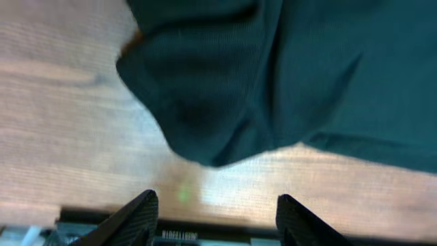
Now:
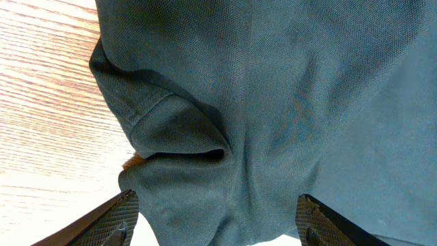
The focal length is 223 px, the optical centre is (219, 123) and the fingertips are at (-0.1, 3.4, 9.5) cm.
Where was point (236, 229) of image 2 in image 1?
[254, 133]
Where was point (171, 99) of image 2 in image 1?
out of view
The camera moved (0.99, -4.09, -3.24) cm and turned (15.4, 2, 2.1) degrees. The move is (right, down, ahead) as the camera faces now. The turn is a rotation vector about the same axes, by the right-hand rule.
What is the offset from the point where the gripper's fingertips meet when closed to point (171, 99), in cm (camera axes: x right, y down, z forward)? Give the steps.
In image 1: out of view, so can't triangulate
Depth ≈ 16.0 cm
Right of the camera = (x - centre x) × depth / focal length = (171 - 219) × 16.0 / 223 = -3.4 cm
Down from the camera = (y - centre y) × depth / focal length = (99 - 123) × 16.0 / 223 = -1.7 cm
From the fingertips = (right, down, depth) - fingertips = (-3.4, -1.7, 16.0) - (-0.1, 3.4, 9.5) = (-3.3, -5.1, 6.5) cm
Would closing now pinch that exact spot? no
